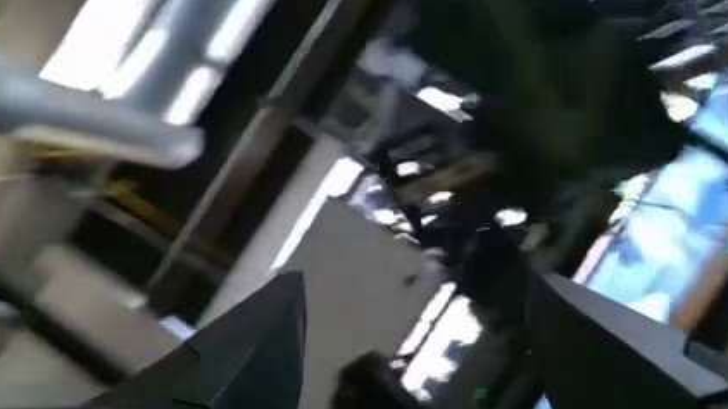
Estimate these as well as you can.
The spot at [206, 19] is more remote from the camera than the spot at [478, 378] by 5.1 ft.
The spot at [226, 289] is more remote from the camera than the spot at [130, 140] by 3.5 ft.
The spot at [413, 354] is more remote from the camera than the spot at [596, 168] by 10.0 ft.
The real-world distance between the spot at [226, 289] and the spot at [130, 140] is approximately 4.5 ft.
